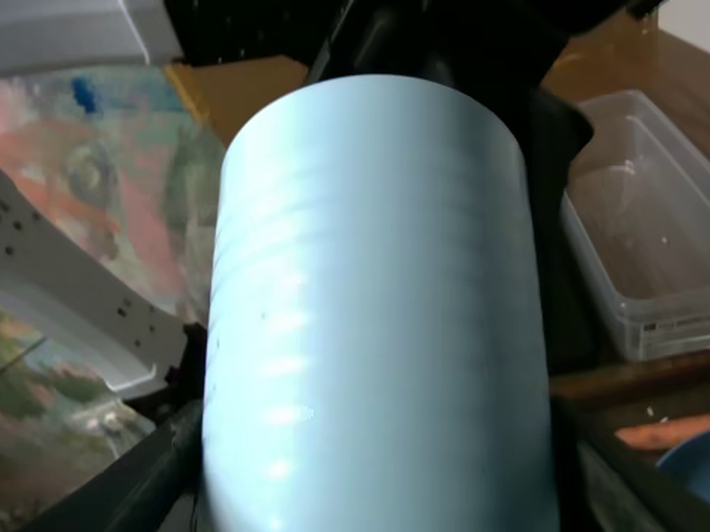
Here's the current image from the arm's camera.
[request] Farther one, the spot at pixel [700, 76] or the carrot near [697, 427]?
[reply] The more distant is the spot at pixel [700, 76].
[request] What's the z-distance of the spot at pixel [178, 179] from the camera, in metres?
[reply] Approximately 0.941 m.
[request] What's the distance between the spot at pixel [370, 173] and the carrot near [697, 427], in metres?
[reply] About 0.395 m, straight-line.
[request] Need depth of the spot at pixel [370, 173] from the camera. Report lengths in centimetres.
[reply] That's 8.3 cm.
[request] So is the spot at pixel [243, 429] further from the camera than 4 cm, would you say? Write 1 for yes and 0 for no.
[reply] 1
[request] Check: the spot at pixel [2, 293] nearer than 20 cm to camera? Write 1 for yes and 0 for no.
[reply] 0
